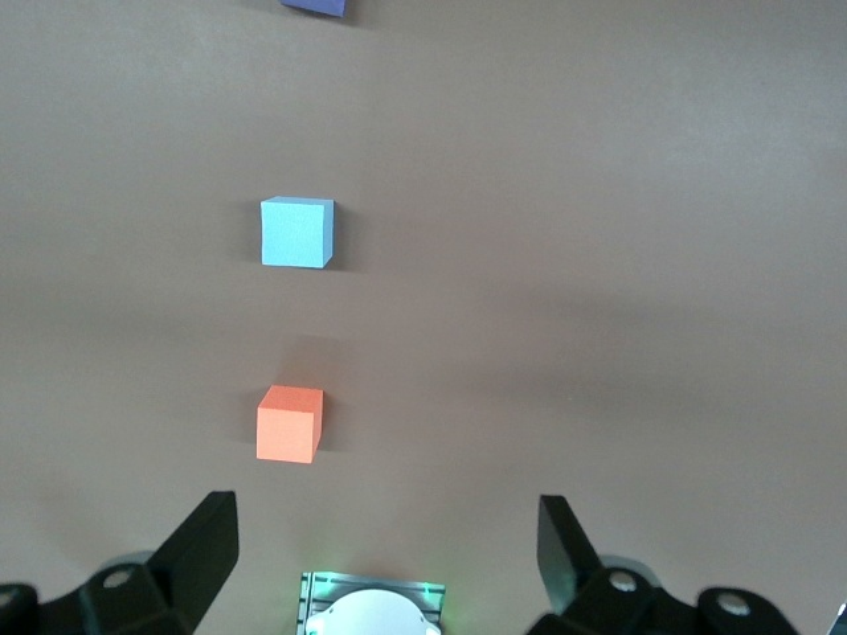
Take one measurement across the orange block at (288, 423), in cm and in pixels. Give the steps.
Real size ≈ 8.0 cm
Endpoints: (285, 461), (292, 388)
Size in pixels = √((292 - 285)² + (461 - 388)²) = 73 px
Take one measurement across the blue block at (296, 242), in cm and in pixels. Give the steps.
Real size ≈ 6.3 cm
Endpoints: (296, 266), (297, 198)
Size in pixels = √((297 - 296)² + (266 - 198)²) = 68 px
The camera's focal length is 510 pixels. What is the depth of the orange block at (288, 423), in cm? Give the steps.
Depth = focal length · real size / size in pixels = 510 · 8.0 / 73 = 55.9 cm
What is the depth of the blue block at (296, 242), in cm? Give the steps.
Depth = focal length · real size / size in pixels = 510 · 6.3 / 68 = 47.2 cm
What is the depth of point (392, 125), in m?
0.511
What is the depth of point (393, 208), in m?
0.537
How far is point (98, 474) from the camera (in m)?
0.623
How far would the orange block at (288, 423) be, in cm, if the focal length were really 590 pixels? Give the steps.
Depth = focal length · real size / size in pixels = 590 · 8.0 / 73 = 64.7 cm
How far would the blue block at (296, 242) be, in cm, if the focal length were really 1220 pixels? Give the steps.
Depth = focal length · real size / size in pixels = 1220 · 6.3 / 68 = 113.0 cm
